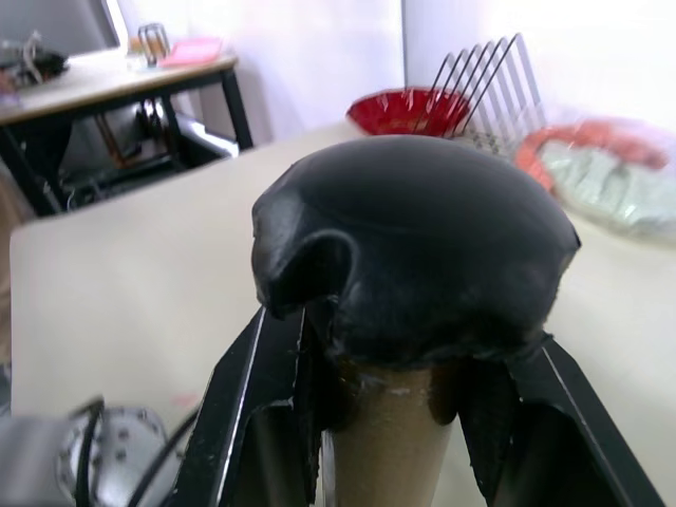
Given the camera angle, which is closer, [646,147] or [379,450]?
[379,450]

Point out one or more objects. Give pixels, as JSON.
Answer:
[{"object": "black handle", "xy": [411, 248]}]

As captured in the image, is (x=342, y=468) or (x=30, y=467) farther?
(x=30, y=467)

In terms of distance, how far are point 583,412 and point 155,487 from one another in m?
0.227

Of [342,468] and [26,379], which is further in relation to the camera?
[26,379]

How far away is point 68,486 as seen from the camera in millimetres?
215

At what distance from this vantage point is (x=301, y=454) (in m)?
0.061

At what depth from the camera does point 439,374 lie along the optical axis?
6.4 centimetres

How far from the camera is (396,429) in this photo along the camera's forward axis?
0.227ft

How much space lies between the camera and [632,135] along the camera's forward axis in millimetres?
587

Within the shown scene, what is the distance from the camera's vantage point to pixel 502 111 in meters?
0.739

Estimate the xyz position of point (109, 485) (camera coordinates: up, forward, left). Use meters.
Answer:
(-0.124, 0.216, 0.121)

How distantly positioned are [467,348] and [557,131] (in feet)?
2.010

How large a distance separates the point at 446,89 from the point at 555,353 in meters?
0.874

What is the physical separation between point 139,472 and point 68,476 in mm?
36

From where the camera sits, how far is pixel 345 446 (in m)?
0.076

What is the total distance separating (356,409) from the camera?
0.068 meters

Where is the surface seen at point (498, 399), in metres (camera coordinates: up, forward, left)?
(-0.023, 0.065, -0.025)
